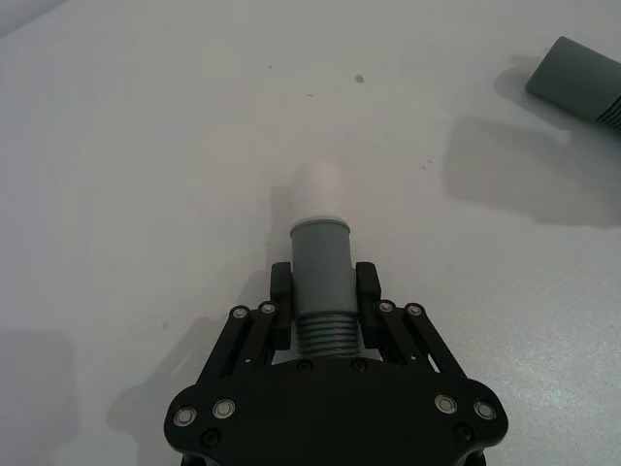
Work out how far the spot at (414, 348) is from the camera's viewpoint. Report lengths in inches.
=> 4.8
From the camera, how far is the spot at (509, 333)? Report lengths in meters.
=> 0.150
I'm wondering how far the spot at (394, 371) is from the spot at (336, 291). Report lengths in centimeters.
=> 4.7
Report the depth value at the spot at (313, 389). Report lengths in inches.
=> 3.8
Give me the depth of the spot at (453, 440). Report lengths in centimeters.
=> 8.4
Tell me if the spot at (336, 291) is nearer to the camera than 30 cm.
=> Yes.
